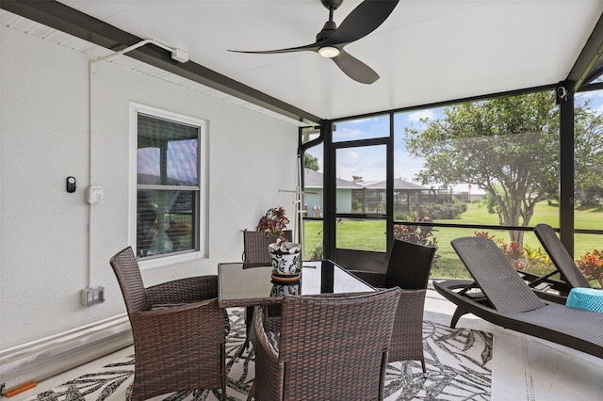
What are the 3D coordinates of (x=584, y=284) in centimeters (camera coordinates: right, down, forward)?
(291, 87, 330)

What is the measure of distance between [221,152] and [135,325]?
2.58 m

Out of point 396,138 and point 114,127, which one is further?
point 396,138

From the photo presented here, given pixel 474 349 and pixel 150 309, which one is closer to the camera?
pixel 150 309

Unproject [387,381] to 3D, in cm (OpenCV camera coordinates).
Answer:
(62, 131, 232)

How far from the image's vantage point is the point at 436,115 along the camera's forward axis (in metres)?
4.68

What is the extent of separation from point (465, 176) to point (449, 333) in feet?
7.46

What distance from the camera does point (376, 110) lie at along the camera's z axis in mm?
4957

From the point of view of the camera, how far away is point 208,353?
1947mm

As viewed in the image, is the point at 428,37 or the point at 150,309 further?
the point at 428,37

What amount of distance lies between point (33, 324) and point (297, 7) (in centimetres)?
302

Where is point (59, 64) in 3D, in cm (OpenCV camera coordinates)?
(-192, -108, 254)

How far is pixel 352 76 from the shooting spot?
2725 mm

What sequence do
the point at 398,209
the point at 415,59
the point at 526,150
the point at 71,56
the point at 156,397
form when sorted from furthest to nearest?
the point at 398,209 > the point at 526,150 > the point at 415,59 > the point at 71,56 > the point at 156,397

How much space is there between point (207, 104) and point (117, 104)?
112 centimetres

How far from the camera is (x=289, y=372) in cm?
137

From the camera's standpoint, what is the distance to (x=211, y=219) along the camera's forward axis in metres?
3.91

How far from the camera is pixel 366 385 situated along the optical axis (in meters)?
1.51

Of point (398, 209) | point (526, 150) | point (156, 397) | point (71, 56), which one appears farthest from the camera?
point (398, 209)

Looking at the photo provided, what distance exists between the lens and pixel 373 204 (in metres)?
5.07

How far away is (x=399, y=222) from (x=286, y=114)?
92.5 inches

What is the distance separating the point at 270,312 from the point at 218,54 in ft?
7.87

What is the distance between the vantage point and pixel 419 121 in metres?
4.80
